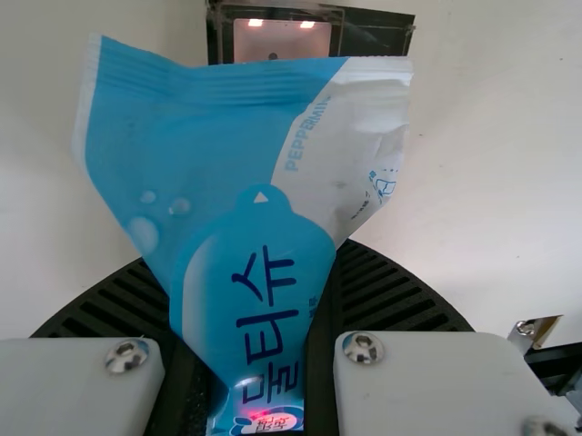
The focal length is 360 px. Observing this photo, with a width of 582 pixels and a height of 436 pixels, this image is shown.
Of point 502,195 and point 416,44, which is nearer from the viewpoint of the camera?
point 416,44

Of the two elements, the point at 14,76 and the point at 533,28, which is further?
the point at 533,28

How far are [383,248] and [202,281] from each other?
124 millimetres

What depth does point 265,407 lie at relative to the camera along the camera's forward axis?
3.40 inches

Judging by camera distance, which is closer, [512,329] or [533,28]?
[533,28]

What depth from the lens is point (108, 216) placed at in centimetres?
13.8

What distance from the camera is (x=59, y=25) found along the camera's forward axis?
0.101 metres

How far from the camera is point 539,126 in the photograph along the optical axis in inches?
6.21

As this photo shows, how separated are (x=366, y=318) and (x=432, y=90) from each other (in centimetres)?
9.8

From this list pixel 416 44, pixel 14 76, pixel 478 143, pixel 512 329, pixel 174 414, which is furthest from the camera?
pixel 512 329

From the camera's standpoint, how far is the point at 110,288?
9.0 centimetres

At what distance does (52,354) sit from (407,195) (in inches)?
5.68

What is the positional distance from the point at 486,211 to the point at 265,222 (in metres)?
0.147

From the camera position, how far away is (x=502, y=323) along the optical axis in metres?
0.249

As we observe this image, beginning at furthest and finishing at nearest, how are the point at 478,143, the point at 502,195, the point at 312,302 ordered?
the point at 502,195 → the point at 478,143 → the point at 312,302

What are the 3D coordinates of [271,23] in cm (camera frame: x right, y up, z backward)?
(-0.6, 6.0, -11.2)

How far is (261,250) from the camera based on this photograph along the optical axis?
0.261 feet

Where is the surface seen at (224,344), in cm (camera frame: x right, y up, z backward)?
(-1.5, -2.9, -7.9)

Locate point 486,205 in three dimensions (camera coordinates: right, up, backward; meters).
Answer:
(0.099, 0.003, -0.180)

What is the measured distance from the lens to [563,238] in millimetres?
208

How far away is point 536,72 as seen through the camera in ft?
0.464

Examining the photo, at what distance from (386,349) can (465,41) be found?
0.117 meters

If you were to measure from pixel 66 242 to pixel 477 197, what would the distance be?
0.187m
